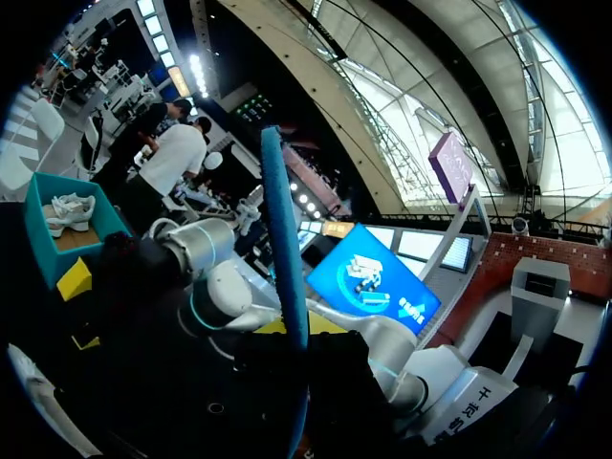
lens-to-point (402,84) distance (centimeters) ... 325
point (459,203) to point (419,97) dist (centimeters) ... 321
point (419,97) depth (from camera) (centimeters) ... 317
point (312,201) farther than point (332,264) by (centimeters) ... 486
